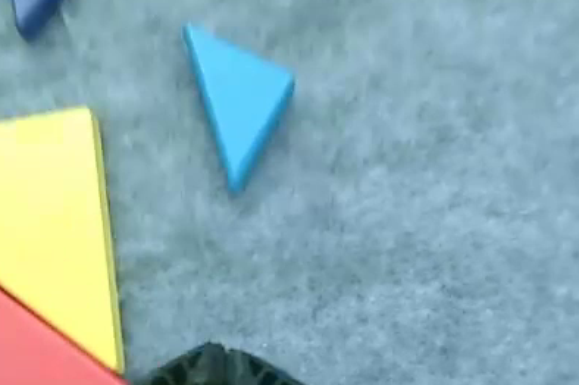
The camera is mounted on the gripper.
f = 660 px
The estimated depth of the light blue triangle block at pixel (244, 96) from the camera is 6.8 inches.
